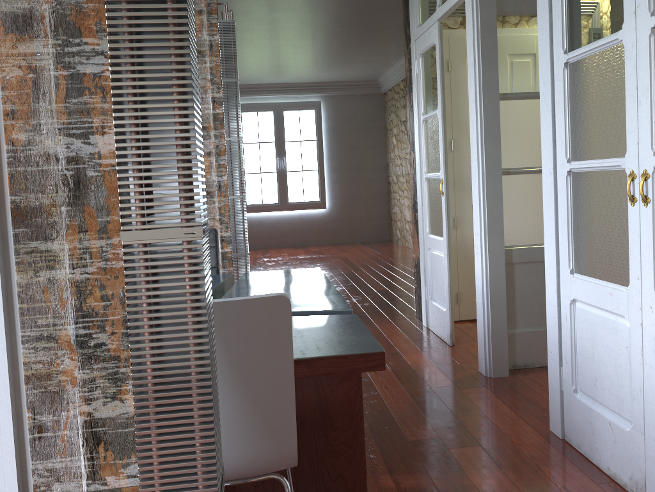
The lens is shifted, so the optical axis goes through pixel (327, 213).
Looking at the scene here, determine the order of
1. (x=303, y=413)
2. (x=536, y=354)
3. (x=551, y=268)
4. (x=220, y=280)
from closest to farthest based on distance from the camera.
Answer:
(x=303, y=413) < (x=551, y=268) < (x=220, y=280) < (x=536, y=354)

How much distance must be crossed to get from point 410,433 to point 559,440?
2.08ft

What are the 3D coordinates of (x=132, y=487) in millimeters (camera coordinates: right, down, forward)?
(-290, 404, 841)

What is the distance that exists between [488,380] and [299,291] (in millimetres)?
1317

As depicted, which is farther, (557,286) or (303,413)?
(557,286)

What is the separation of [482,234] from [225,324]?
2280 mm

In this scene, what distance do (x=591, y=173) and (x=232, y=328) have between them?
5.18 ft

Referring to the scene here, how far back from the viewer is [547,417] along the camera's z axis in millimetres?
2666

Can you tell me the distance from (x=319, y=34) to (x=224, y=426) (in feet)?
21.0

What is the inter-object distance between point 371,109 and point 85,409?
10145 mm

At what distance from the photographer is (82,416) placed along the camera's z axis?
0.83 metres

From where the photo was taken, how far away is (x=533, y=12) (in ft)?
10.7

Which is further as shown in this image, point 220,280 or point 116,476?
point 220,280

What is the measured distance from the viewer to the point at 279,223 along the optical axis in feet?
34.6

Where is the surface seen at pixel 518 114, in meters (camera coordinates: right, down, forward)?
(1.11, -0.58, 3.28)

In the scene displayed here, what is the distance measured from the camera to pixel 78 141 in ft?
2.65

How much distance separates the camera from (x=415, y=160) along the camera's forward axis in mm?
4500

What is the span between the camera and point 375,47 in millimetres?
7890

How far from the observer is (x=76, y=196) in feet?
2.66

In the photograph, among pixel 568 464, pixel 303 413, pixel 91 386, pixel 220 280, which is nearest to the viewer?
pixel 91 386

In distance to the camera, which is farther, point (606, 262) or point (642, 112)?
point (606, 262)

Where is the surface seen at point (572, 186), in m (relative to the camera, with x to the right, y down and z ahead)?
(0.99, -0.11, 2.28)

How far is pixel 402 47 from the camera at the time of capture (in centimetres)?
793
